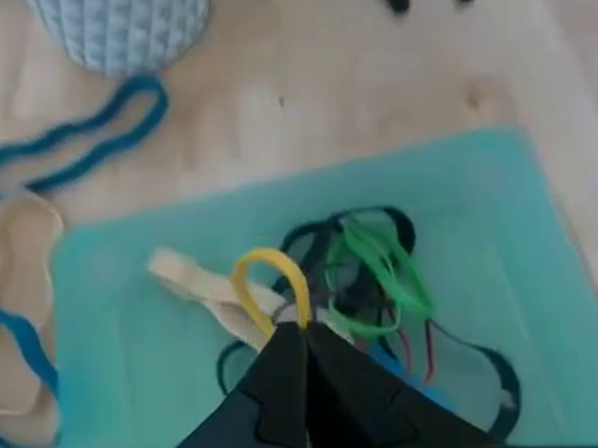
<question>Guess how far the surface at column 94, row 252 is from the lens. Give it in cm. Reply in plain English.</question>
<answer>The surface at column 94, row 252 sits about 32.7 cm away.</answer>
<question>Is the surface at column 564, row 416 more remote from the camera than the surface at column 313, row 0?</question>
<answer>No</answer>
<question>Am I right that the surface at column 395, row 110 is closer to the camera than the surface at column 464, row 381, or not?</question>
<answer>No</answer>
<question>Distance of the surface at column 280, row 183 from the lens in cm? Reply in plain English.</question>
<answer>33.9 cm from the camera.</answer>
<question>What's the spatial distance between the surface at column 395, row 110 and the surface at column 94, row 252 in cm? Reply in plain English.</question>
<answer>22.6 cm</answer>
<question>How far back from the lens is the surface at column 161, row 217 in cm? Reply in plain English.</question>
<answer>Roughly 33.3 cm from the viewpoint.</answer>
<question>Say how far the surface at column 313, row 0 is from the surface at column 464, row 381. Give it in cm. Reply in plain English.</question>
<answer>Approximately 29.9 cm.</answer>
